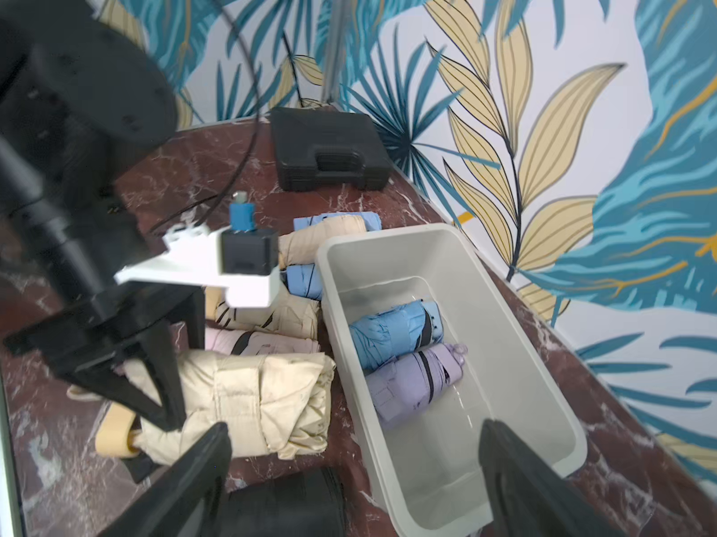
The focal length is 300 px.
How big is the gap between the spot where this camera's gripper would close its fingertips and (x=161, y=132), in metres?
0.16

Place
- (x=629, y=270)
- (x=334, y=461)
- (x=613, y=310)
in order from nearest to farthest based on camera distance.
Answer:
(x=334, y=461), (x=629, y=270), (x=613, y=310)

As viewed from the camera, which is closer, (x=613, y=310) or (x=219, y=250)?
(x=219, y=250)

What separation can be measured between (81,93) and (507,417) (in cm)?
46.7

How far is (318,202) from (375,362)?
327 mm

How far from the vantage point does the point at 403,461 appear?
38.4cm

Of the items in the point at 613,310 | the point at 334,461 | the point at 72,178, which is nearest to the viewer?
the point at 72,178

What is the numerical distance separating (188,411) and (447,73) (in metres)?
0.65

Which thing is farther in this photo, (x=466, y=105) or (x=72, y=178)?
(x=466, y=105)

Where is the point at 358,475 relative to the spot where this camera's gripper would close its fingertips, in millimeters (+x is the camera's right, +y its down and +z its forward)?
(0, 185, 274)

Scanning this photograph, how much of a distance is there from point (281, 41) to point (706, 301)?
900mm

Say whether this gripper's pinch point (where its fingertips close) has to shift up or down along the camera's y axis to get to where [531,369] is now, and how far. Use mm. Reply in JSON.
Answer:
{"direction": "down", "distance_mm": 57}

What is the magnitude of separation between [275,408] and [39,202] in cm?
17.8

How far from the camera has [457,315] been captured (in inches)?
17.55

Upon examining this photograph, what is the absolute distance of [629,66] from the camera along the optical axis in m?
0.39

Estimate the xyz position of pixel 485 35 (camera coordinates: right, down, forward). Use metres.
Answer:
(0.216, -0.369, 0.507)

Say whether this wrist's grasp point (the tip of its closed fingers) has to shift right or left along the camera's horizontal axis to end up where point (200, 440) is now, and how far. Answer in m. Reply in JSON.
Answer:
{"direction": "left", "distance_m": 0.044}

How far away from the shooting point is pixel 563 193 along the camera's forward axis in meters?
0.50

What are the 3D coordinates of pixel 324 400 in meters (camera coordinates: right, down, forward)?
(-0.024, 0.087, 0.214)

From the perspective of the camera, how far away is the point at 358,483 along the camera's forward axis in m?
0.36

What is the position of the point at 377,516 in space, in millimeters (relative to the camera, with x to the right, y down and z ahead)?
(21, 266, 351)

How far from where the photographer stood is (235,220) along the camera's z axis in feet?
0.62

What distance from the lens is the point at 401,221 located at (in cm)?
63.4

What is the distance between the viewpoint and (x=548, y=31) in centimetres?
44.2

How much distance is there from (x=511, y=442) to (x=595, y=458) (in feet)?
1.72

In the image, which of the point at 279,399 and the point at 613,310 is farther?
the point at 613,310

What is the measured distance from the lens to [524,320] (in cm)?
56.2
